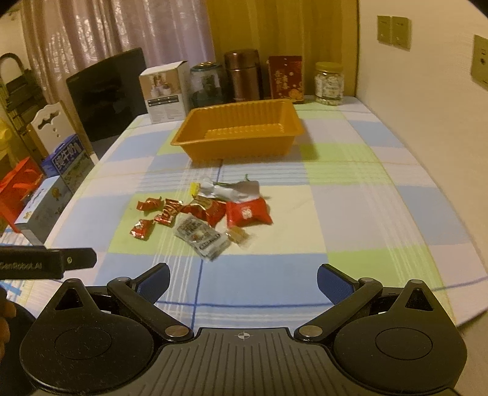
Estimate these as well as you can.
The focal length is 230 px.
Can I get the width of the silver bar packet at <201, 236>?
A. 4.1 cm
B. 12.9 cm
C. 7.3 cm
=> A
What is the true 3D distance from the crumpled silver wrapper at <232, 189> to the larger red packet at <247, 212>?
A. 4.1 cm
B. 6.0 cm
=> B
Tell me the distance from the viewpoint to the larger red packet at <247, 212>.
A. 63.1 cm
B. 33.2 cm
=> B
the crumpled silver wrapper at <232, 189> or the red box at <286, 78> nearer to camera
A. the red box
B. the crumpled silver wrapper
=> B
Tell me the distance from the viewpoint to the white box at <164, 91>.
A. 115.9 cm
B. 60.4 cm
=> B
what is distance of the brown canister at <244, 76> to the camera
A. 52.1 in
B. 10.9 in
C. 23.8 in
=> C
